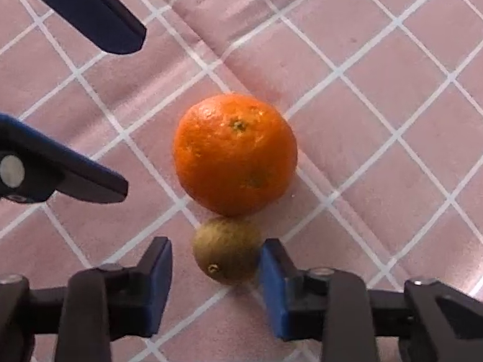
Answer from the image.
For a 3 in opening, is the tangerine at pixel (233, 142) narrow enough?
yes
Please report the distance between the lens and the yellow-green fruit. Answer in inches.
6.3
